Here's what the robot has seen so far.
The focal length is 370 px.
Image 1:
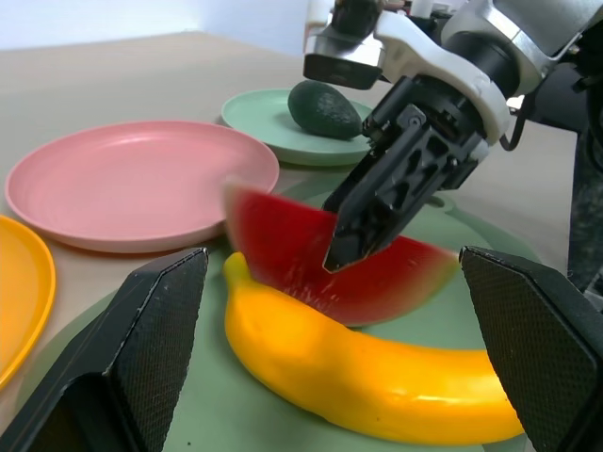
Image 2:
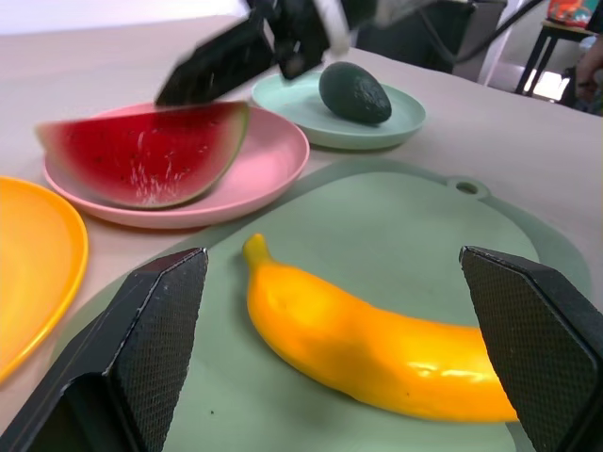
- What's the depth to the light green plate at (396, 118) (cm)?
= 42.4
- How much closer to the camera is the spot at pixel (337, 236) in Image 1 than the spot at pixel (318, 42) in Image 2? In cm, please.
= 5.9
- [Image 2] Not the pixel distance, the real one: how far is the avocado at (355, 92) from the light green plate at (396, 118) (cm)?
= 6.2
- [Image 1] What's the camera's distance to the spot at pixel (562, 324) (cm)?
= 6.3
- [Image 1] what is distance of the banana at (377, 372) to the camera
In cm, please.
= 15.2
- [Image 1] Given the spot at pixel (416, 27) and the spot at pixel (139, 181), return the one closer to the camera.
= spot at pixel (416, 27)
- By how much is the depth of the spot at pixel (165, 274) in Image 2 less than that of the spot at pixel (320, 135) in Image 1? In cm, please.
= 34.7
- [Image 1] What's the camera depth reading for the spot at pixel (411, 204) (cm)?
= 16.9
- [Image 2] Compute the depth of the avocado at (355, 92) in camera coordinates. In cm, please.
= 39.5
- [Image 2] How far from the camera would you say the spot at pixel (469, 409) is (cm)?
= 14.4
